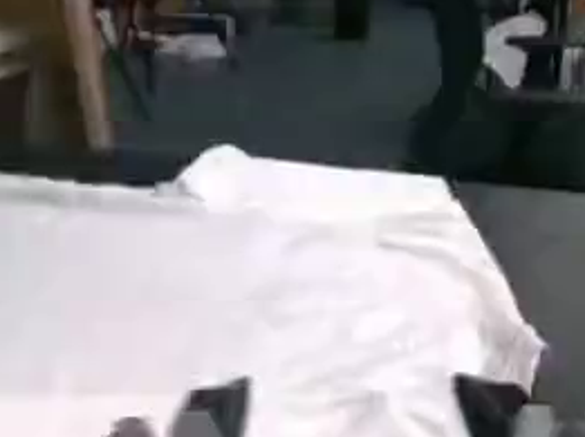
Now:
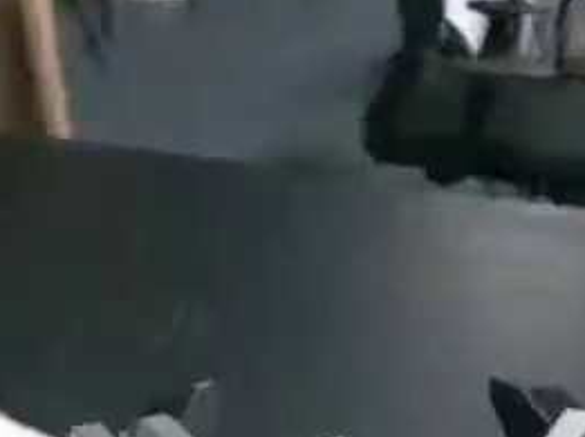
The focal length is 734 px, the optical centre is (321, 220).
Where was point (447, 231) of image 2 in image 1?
[497, 222]
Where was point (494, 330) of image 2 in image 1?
[552, 309]
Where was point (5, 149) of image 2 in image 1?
[52, 160]
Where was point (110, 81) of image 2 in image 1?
[155, 136]
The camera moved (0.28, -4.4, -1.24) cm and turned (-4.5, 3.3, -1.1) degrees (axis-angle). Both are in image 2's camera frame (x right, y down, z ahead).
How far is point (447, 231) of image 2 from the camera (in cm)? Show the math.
In image 1: (497, 222)
Lens distortion: small
Without the rotation = (497, 222) rotated by (4.5, -3.3, 1.1) degrees = (454, 168)
Shift in y = 168 − 231 = -63 px
Pixels from centre = 168 − 220 = -52 px
Depth = (focal length × move down − pixels from centre × move ahead) ÷ shift = (734 × (-4.4) − (-52) × (-1.24)) ÷ (-63) = (-3229.6 − 64.48) ÷ (-63) = -3294.08 ÷ (-63) = 52.3 cm
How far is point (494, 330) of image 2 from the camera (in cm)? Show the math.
In image 1: (552, 309)
Lens distortion: small
Without the rotation = (552, 309) rotated by (4.5, -3.3, 1.1) degrees = (504, 254)
Shift in y = 254 − 330 = -76 px
Pixels from centre = 254 − 220 = 34 px
Depth = (focal length × move down − pixels from centre × move ahead) ÷ shift = (734 × (-4.4) − 34 × (-1.24)) ÷ (-76) = (-3229.6 − (-42.16)) ÷ (-76) = -3187.44 ÷ (-76) = 41.9 cm
